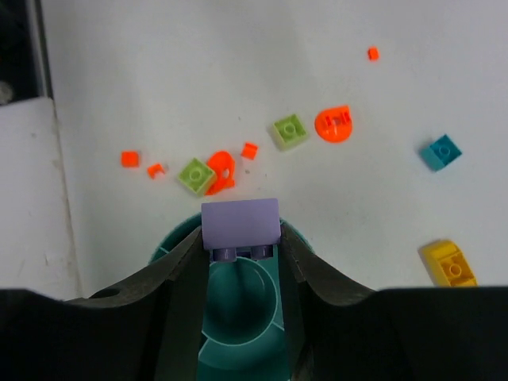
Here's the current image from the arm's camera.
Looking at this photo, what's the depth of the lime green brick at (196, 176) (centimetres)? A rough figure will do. About 35 centimetres
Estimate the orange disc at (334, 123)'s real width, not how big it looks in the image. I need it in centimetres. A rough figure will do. About 4 centimetres
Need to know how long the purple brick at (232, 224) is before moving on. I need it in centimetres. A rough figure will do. About 3 centimetres
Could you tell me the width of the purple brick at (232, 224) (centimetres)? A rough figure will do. About 2 centimetres
